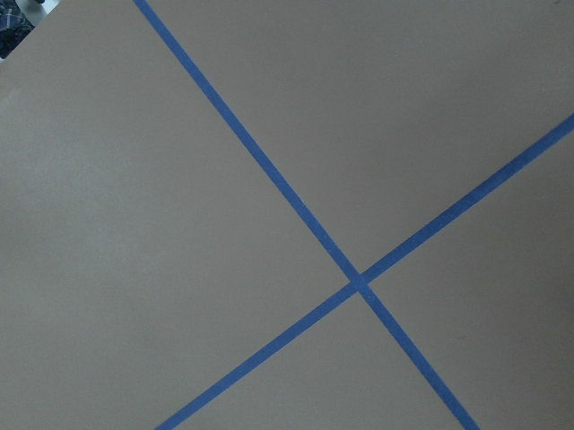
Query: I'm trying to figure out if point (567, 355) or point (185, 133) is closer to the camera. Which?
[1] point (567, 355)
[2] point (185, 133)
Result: 1
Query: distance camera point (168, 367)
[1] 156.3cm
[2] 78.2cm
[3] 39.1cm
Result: 3
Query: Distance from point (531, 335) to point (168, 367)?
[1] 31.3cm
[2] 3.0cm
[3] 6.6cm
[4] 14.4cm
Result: 1
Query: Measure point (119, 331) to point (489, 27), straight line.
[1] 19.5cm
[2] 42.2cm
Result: 2
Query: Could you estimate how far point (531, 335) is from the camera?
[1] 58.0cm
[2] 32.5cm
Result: 2
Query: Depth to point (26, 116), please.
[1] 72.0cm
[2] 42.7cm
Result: 2
